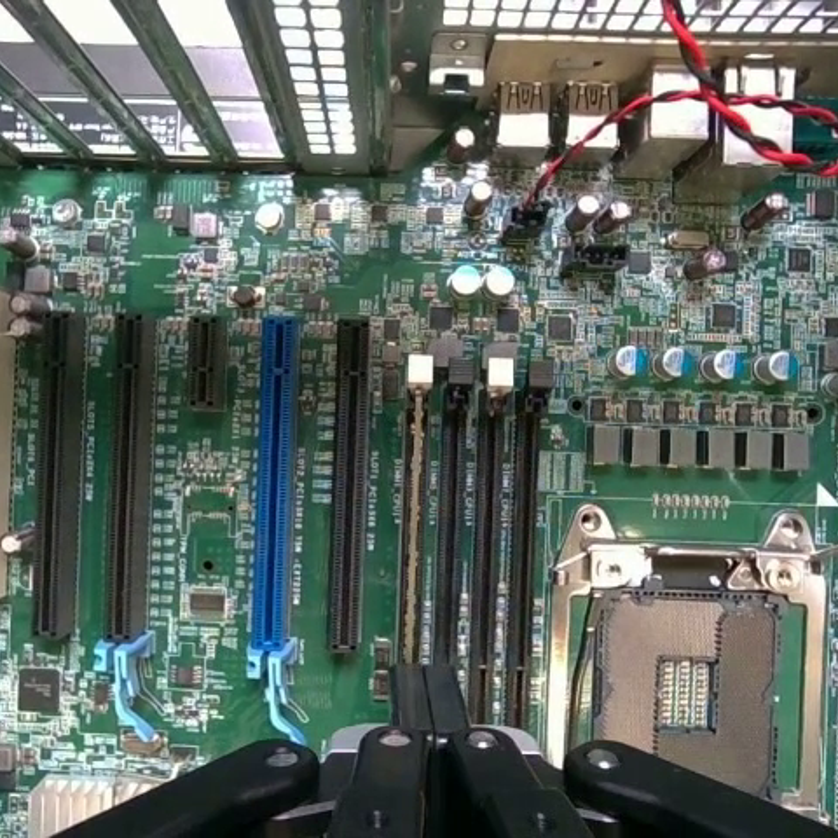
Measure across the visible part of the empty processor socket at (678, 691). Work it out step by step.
Actual size ≈ 4.8 cm
Edge pixels: (596, 689), (767, 694)
Apparent size = √((767 − 596)² + (694 − 689)²) = 171 px
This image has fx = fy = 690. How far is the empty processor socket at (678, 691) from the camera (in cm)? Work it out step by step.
Distance from the camera = focal length × actual size ÷ apparent size = 690 × 4.8 ÷ 171 = 19.4 cm
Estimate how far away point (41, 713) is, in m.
0.196
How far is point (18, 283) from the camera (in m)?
0.196
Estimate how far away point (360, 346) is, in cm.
18.6
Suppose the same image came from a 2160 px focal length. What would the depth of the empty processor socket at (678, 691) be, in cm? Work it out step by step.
Distance from the camera = focal length × actual size ÷ apparent size = 2160 × 4.8 ÷ 171 = 60.6 cm
